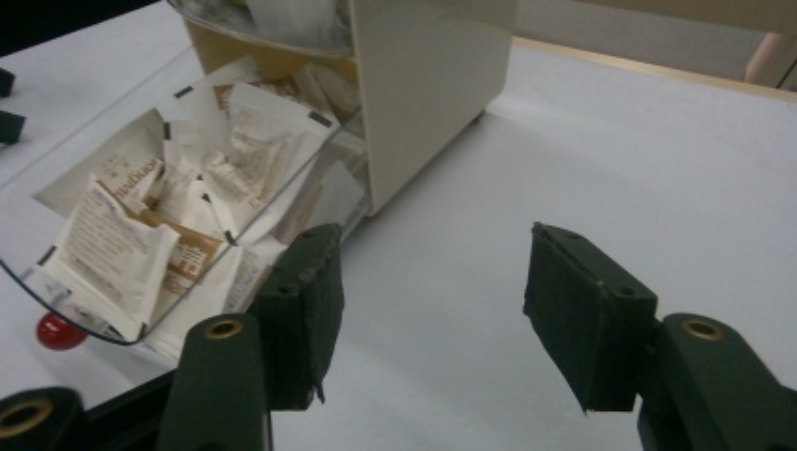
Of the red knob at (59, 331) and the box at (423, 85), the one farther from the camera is the box.
